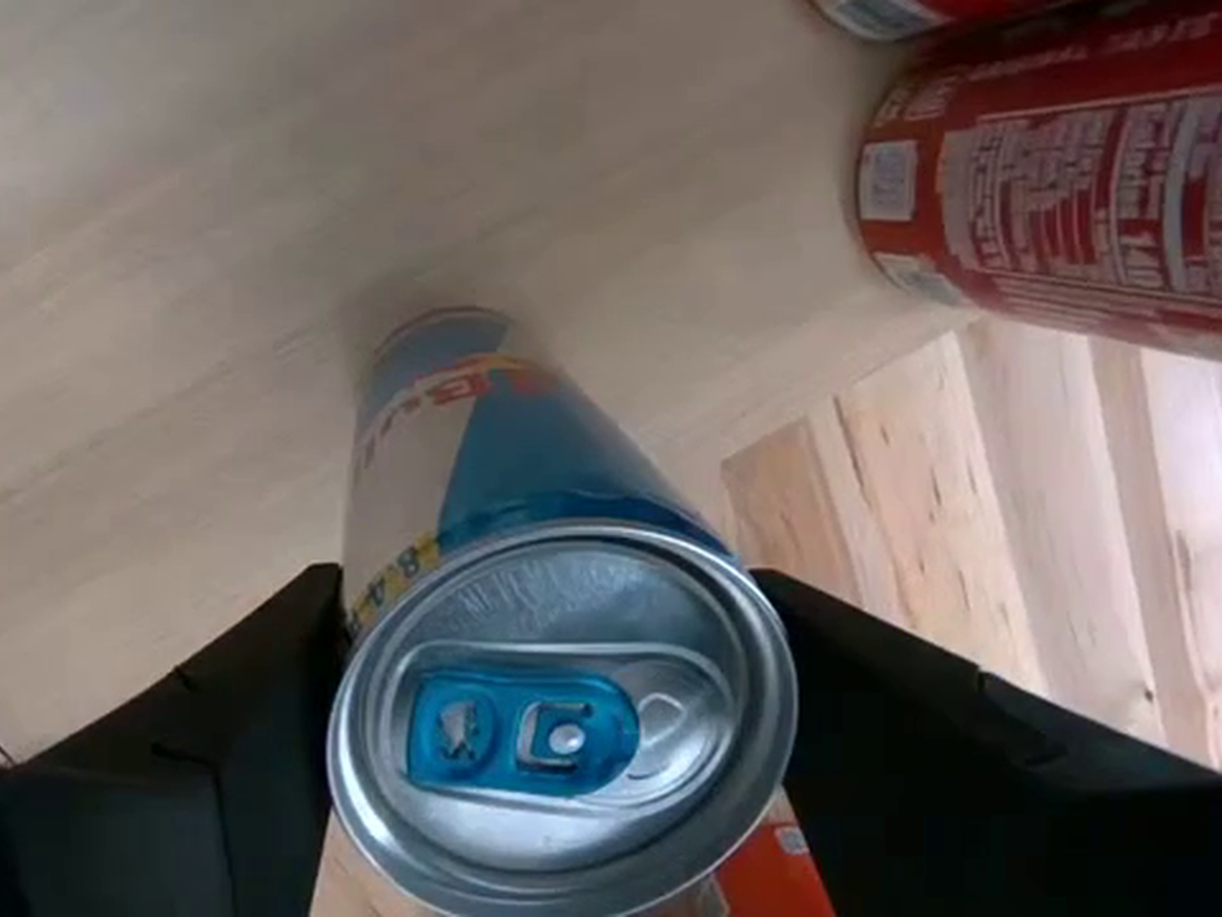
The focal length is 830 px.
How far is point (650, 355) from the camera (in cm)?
21.9
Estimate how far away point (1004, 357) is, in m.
0.279
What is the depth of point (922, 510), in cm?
29.3
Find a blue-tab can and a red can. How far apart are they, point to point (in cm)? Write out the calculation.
Blue-tab can: at (563, 722), depth ≈ 8.7 cm
Red can: at (1073, 174), depth ≈ 13.7 cm
Gap across the image ≈ 11.8 cm
Depth gap = 13.7 - 8.7 = 5.0 cm
Straight-line distance = √(gap across the image² + depth gap²) = √(11.8² + 5.0²) = 12.8 cm
